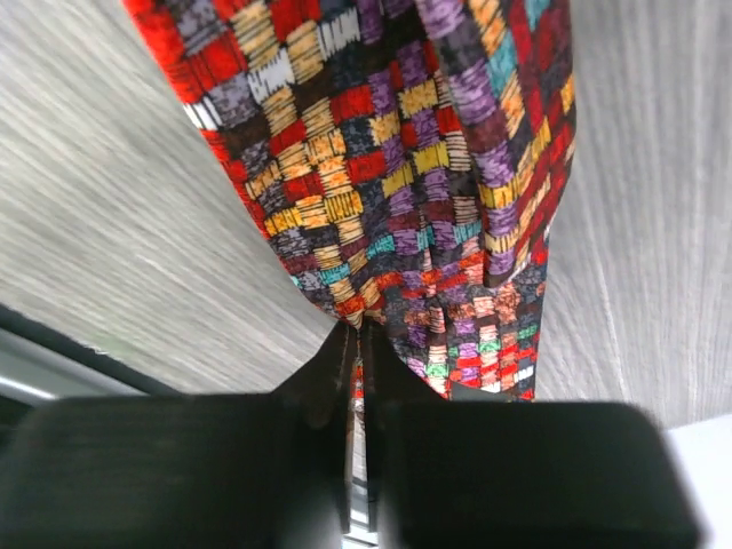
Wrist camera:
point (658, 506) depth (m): 0.03
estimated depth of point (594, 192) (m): 0.12
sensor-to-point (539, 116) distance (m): 0.09
